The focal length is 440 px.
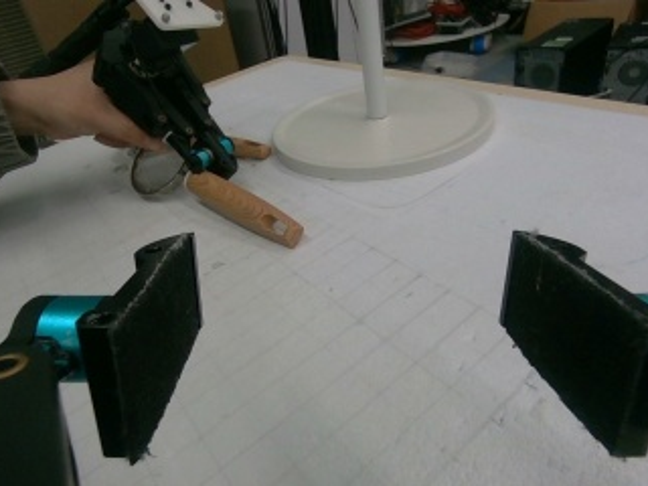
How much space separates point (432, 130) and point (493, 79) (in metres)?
2.192

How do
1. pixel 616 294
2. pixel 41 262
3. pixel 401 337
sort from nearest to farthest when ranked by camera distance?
pixel 616 294 < pixel 401 337 < pixel 41 262

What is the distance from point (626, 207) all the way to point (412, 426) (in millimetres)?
199

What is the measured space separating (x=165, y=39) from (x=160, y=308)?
0.939ft

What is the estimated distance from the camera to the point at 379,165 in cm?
34.6

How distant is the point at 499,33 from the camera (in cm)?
288.0

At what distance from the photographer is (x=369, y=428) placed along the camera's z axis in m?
0.182

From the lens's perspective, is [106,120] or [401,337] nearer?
[401,337]

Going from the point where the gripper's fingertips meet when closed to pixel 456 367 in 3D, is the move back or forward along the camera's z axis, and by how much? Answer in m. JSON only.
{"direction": "forward", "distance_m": 0.087}

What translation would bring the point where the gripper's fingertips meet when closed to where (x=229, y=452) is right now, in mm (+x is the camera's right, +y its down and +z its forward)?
(-44, 81, 69)

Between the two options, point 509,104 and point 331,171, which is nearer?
point 331,171

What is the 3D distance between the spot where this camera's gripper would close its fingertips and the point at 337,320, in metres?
0.126

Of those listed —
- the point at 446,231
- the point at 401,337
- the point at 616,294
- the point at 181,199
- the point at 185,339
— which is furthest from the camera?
the point at 181,199

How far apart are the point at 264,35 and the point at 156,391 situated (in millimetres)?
2421

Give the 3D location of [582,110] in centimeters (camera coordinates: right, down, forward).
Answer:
(22.5, -11.6, 39.1)

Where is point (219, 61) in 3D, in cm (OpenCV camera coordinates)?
(-49.0, -85.1, 204.1)

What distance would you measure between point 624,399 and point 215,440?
162 millimetres

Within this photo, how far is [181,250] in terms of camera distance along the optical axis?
3.65 inches

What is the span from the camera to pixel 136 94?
32.1cm

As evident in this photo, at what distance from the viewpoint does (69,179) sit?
459 millimetres

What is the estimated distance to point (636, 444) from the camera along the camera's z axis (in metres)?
0.071

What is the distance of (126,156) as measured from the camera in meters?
0.481

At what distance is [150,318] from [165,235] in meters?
0.272

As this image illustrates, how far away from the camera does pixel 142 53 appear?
0.312 m

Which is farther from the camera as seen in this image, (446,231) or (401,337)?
(446,231)

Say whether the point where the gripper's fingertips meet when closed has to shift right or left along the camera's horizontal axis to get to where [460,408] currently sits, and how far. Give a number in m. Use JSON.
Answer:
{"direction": "right", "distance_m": 0.052}

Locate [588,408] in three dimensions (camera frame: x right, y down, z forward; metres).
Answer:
(0.046, 0.029, 0.078)
